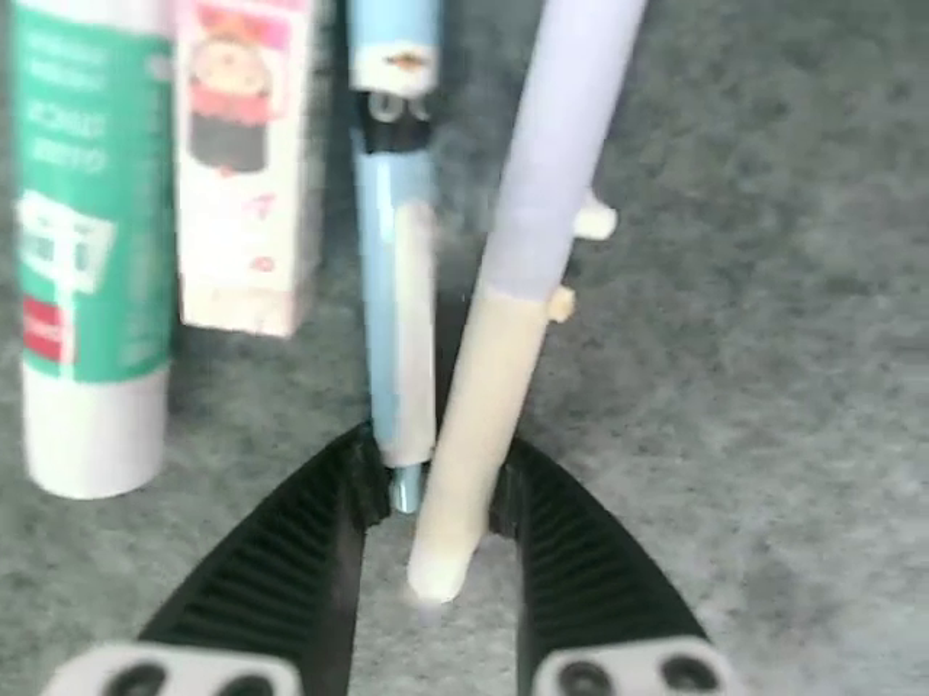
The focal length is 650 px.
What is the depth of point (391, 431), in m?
0.116
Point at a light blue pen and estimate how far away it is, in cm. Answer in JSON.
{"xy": [392, 35], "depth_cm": 8.7}
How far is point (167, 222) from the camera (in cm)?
9.7
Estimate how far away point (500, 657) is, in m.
0.142
